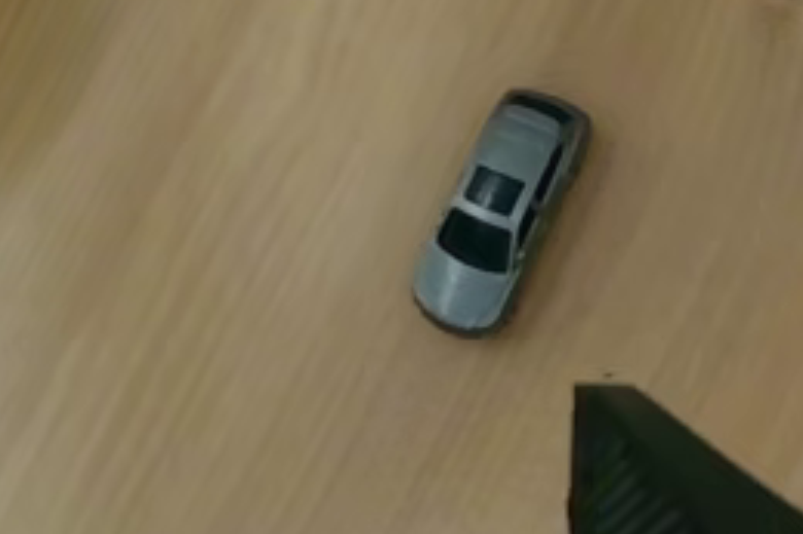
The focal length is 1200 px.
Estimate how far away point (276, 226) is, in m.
0.341
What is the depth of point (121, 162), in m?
0.360
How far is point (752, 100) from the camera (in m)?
0.318
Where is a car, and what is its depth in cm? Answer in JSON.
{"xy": [532, 140], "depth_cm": 30.8}
